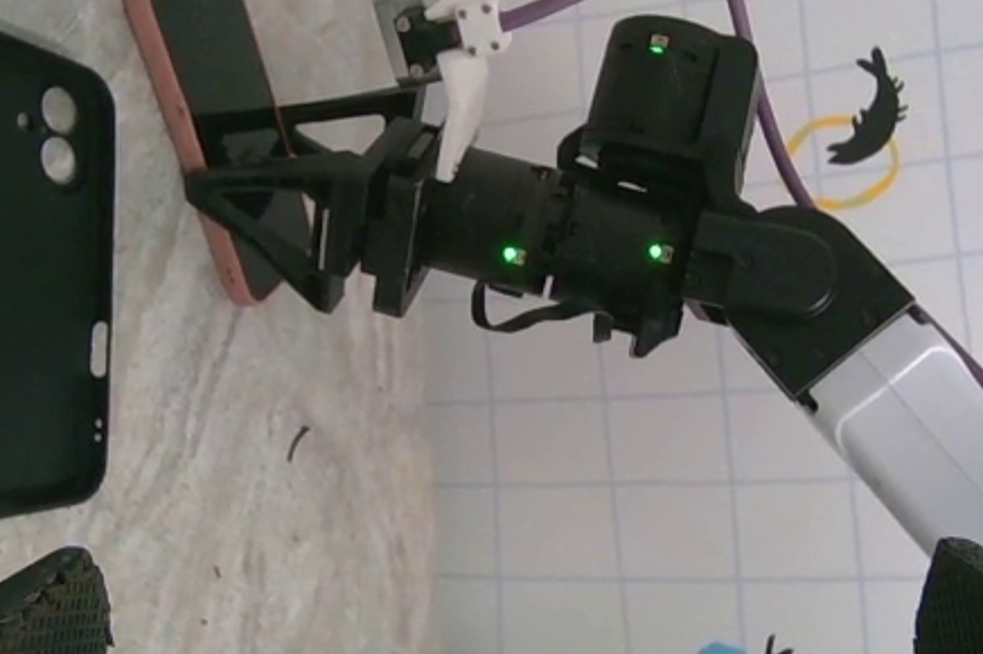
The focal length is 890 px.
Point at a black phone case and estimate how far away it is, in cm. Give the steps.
Pixel: (10, 249)
Endpoints: (1, 514), (13, 39)
Apparent size = sqrt((13 - 1)^2 + (514 - 39)^2) = 475 px
True size: about 14.9 cm
Depth = focal length * true size / apparent size = 890 * 14.9 / 475 = 27.9 cm
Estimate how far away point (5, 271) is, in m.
0.274
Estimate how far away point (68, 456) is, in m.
0.294
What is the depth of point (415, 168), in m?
0.350
